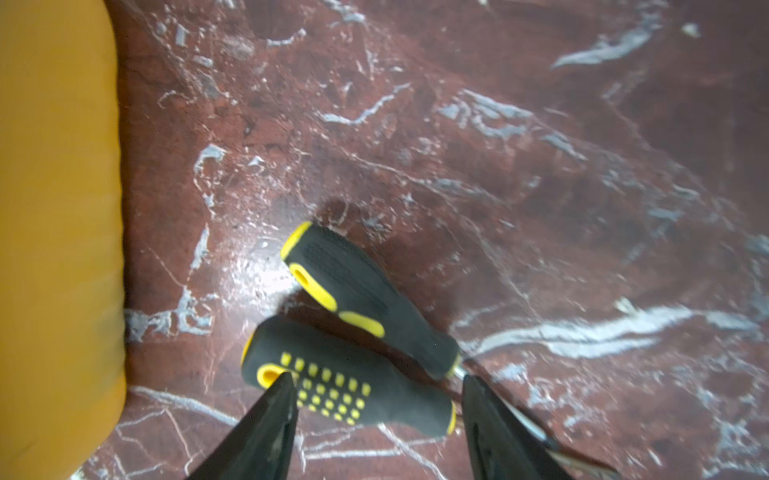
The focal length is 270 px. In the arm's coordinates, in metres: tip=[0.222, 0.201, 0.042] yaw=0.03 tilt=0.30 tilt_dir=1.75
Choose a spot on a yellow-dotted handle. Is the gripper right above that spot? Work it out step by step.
Yellow-dotted handle: pixel (346, 391)
Going straight down, the gripper lands at: (382, 352)
Gap right in the image ≈ -0.013 m
Gap up in the image ≈ -0.010 m
Image right, in the arm's axes = (cos(yaw), sin(yaw)) = (cos(0.03), sin(0.03)) = (1.000, 0.030)
Image up, in the arm's axes = (-sin(yaw), cos(yaw)) = (-0.030, 1.000)
Move = gap right × image right + gap up × image up = -0.013 × (1.000, 0.030) + (-0.010) × (-0.030, 1.000) = (-0.013, -0.010) m
Target = tip + move = (0.222, 0.201) + (-0.013, -0.010) = (0.209, 0.191) m
Length of the move = √((-0.013)² + (-0.010)²) = 0.016 m
Lined up (within 0.02 m)? 0.016 < 0.02, so yes
